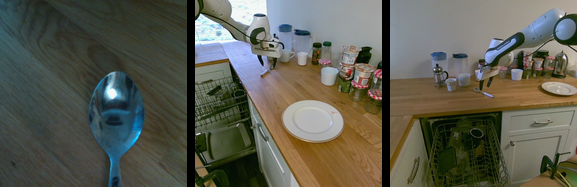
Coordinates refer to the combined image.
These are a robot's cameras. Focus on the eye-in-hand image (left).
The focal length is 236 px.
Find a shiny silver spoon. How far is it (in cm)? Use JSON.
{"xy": [116, 113], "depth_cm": 17.7}
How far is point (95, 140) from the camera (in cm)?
19.1
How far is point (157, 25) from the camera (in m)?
0.223
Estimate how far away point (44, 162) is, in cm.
18.8
